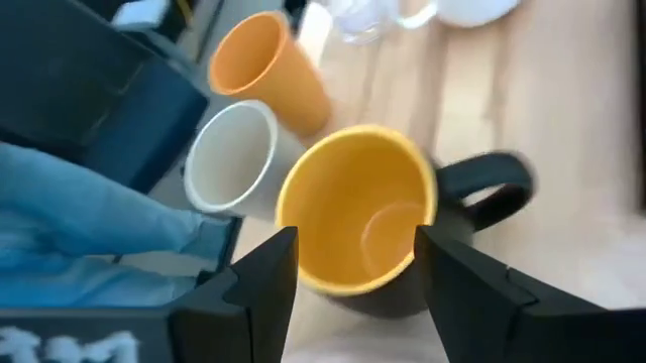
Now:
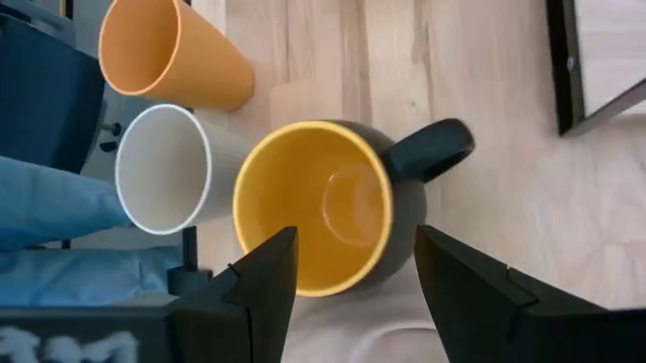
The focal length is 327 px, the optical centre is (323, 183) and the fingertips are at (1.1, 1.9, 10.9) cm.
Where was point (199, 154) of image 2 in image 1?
[263, 150]
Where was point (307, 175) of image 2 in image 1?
[355, 197]
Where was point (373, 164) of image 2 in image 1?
[425, 180]
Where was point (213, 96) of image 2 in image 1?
[291, 115]
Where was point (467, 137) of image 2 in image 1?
[526, 176]
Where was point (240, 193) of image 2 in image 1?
[287, 191]
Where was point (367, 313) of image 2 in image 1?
[384, 348]
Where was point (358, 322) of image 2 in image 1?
[372, 354]
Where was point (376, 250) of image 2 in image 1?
[398, 266]
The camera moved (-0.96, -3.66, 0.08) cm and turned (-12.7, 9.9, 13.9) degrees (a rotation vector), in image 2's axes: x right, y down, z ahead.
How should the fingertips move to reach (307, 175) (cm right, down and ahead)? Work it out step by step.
Match in image 1: (355, 197)
Lens distortion: small
Without the rotation = (355, 197) rotated by (12.7, -9.9, -13.9) degrees = (292, 123)
Shift in y = 123 − 175 = -52 px
Pixels from centre = 123 − 183 = -60 px
Depth = (focal length × move down − pixels from centre × move ahead) / shift = (327 × (-3.66) − (-60) × 0.08) / (-52) = (-1196.82 − (-4.8)) / (-52) = -1192.02 / (-52) = 22.9 cm
Right of the camera = (x − centre x) × depth / focal length = (307 − 323) × 22.9 / 327 = -1.1 cm
Down from the camera = (y − centre y) × depth / focal length = (175 − 183) × 22.9 / 327 = -0.6 cm
From the fingertips = (right, down, depth) − fingertips = (-1.1, -0.6, 22.9) − (1.1, 1.9, 10.9) = (-2.2, -2.5, 12.0) cm
Between the fingers? no
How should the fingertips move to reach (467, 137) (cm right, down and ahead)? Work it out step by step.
Match in image 1: (526, 176)
Lens distortion: small
Without the rotation = (526, 176) rotated by (12.7, -9.9, -13.9) degrees = (446, 66)
Shift in y = 66 − 137 = -71 px
Pixels from centre = 66 − 183 = -117 px
Depth = (focal length × move down − pixels from centre × move ahead) / shift = (327 × (-3.66) − (-117) × 0.08) / (-71) = (-1196.82 − (-9.36)) / (-71) = -1187.46 / (-71) = 16.7 cm
Right of the camera = (x − centre x) × depth / focal length = (467 − 323) × 16.7 / 327 = 7.4 cm
Down from the camera = (y − centre y) × depth / focal length = (137 − 183) × 16.7 / 327 = -2.3 cm
From the fingertips = (right, down, depth) − fingertips = (7.4, -2.3, 16.7) − (1.1, 1.9, 10.9) = (6.3, -4.2, 5.8) cm
Between the fingers? no
